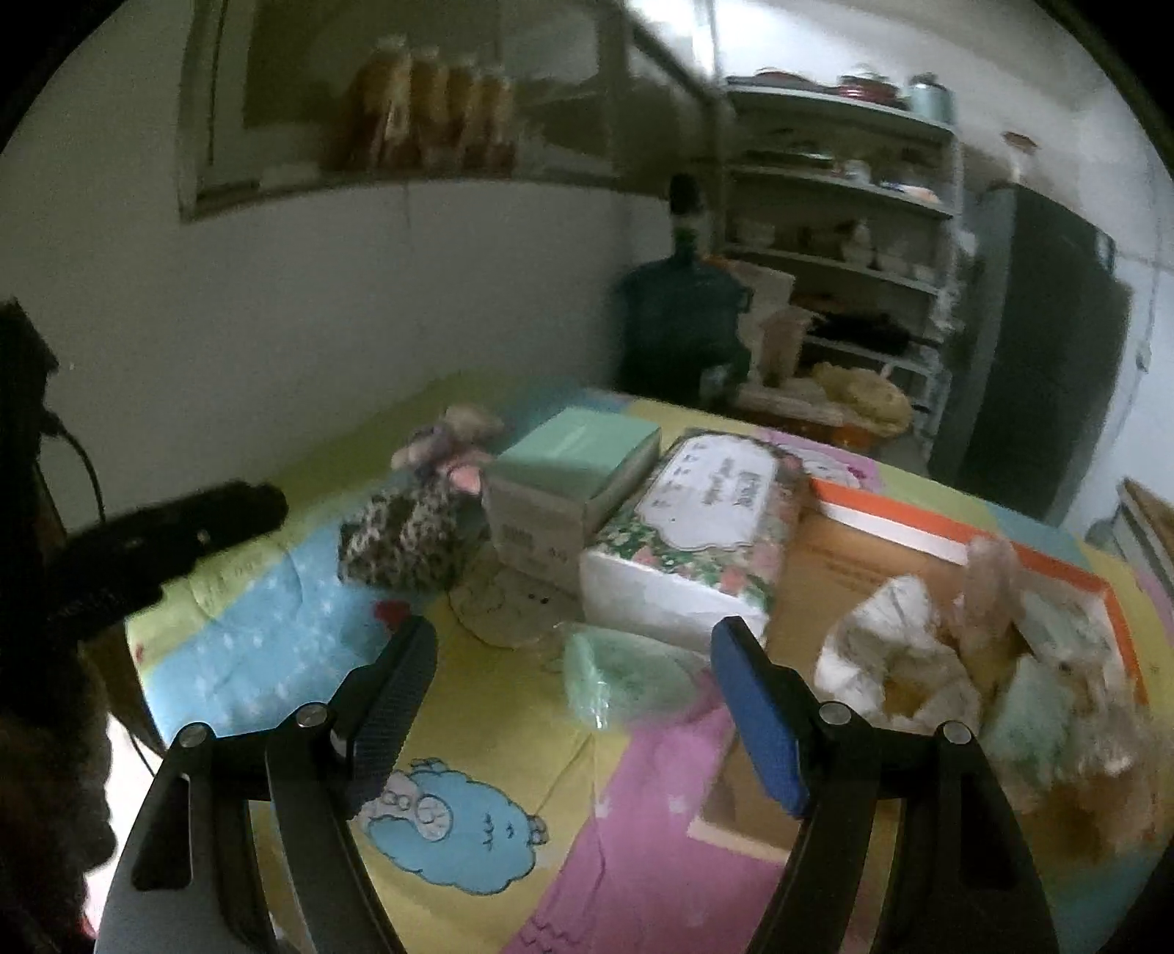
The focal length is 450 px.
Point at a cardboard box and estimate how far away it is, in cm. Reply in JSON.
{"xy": [560, 481], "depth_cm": 21.6}
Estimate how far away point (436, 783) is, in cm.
15.4
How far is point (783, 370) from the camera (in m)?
1.278
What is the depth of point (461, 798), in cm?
15.0
